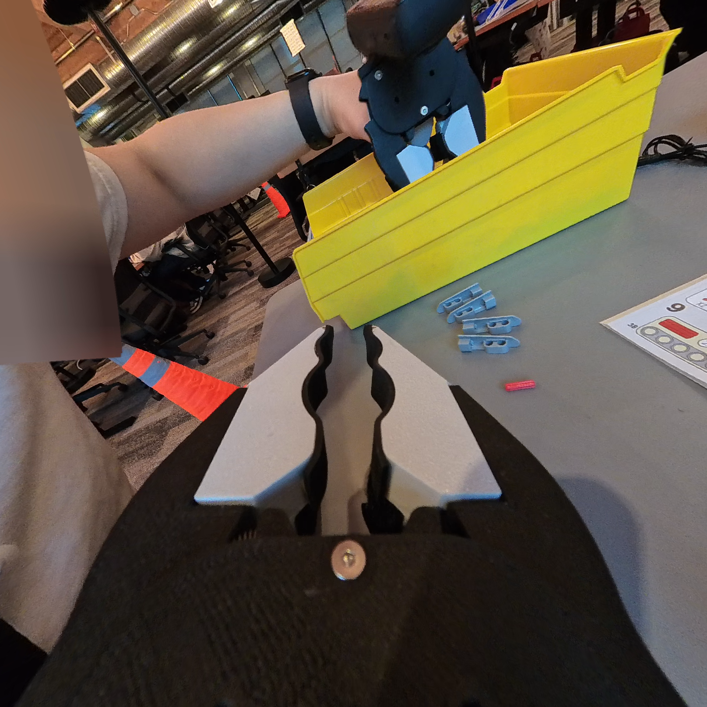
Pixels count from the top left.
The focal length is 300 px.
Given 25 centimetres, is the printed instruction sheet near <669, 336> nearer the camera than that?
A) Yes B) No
A
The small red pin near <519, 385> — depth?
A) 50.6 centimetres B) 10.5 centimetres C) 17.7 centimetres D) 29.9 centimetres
C
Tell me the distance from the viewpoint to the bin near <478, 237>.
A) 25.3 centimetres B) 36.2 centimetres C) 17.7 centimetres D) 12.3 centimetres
A
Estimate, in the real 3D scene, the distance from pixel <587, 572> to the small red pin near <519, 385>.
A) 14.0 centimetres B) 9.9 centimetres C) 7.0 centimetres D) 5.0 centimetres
A
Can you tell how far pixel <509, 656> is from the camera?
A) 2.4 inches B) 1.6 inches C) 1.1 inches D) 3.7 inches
B
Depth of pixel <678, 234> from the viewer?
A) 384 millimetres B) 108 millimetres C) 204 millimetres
C
